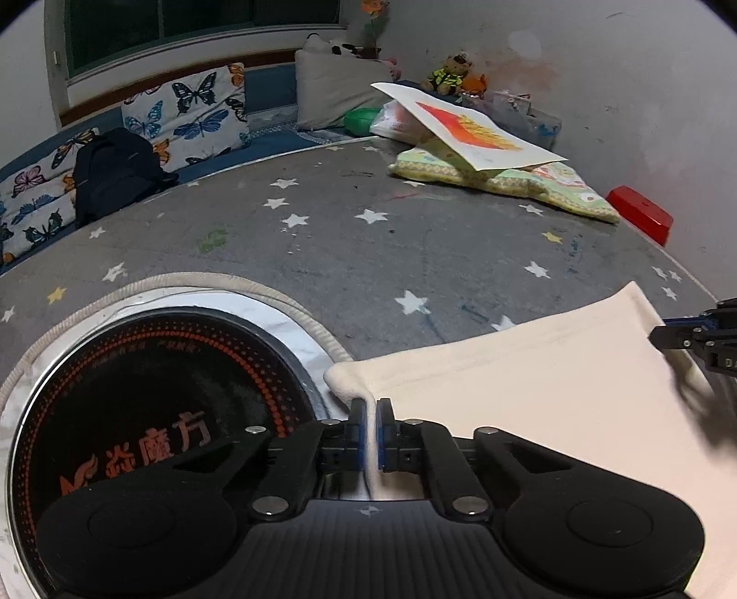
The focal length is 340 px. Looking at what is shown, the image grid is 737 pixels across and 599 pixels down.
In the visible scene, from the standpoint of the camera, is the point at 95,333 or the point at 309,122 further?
the point at 309,122

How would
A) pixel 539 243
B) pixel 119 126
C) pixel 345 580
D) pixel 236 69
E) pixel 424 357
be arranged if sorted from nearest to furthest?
1. pixel 345 580
2. pixel 424 357
3. pixel 539 243
4. pixel 119 126
5. pixel 236 69

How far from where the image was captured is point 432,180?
37.0 cm

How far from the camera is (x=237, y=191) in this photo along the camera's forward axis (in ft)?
1.128

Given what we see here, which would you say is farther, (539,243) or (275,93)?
(275,93)

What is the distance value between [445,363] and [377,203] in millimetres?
206

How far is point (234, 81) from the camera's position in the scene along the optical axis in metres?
1.214

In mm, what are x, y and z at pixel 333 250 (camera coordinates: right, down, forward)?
(-31, -58, 271)

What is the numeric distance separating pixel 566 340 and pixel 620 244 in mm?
238

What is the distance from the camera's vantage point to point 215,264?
0.255 meters

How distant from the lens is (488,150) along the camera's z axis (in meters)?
0.393

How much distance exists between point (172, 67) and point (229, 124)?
2.957 ft

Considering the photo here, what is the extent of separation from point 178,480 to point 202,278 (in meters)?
0.213

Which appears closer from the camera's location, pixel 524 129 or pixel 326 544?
pixel 326 544

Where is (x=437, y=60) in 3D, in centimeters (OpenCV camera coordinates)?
(38.5, -155.4, 155.5)

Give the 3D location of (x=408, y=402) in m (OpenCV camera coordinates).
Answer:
(0.018, 0.039, 0.168)

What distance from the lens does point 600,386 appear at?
178mm

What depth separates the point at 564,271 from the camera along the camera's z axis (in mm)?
275

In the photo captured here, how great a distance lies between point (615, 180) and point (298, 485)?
1.678 metres

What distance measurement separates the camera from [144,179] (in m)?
1.002

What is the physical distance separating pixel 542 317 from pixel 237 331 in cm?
21.4

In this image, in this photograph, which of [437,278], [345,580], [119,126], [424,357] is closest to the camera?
[345,580]

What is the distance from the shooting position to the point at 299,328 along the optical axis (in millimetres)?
218
